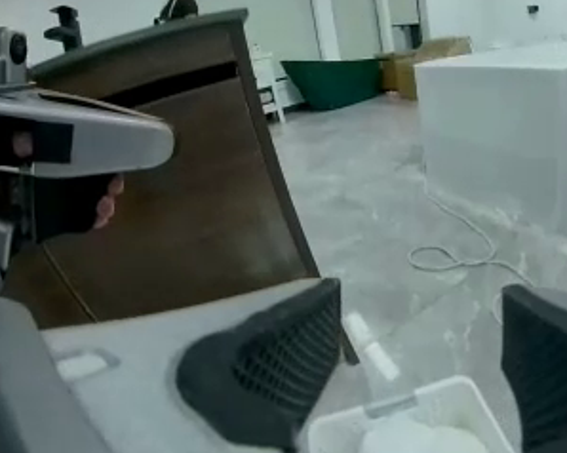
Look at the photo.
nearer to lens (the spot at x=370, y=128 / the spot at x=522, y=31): spot at x=370, y=128
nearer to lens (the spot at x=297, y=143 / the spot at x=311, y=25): spot at x=297, y=143
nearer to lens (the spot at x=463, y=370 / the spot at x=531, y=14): spot at x=463, y=370
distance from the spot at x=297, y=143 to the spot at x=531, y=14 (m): 4.52
